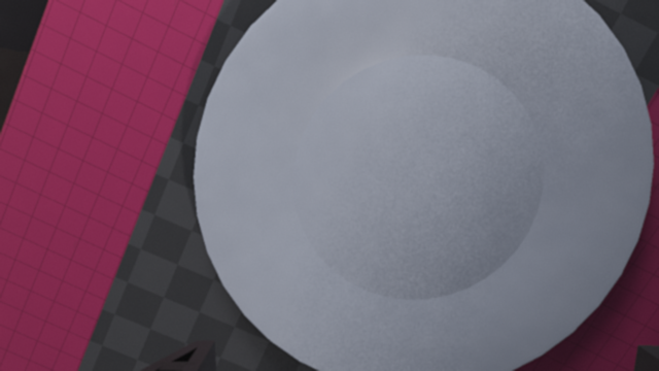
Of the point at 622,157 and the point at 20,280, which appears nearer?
the point at 622,157

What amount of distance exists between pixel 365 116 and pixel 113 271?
0.178 m

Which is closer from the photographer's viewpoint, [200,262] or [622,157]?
[622,157]

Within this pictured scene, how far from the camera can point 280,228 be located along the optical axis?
11.52 inches

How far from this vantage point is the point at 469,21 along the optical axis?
0.264 m

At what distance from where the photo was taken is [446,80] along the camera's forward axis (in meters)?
0.277

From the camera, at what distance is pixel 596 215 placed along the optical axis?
28.5 centimetres

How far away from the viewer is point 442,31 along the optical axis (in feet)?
0.877

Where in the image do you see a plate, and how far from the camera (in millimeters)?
(423, 178), 289 millimeters

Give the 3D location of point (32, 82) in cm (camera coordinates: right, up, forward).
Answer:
(-16.6, 5.7, 28.3)

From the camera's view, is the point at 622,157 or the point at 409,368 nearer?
the point at 622,157

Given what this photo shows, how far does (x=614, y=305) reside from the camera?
12.30 inches

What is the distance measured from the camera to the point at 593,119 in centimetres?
27.3

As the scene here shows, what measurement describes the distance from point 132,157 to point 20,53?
2.075ft

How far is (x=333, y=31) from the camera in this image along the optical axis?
264 mm

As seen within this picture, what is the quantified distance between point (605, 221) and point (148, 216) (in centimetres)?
26.3

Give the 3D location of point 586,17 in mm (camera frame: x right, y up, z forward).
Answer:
(130, 85, 256)

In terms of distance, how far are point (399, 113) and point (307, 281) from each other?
111 millimetres
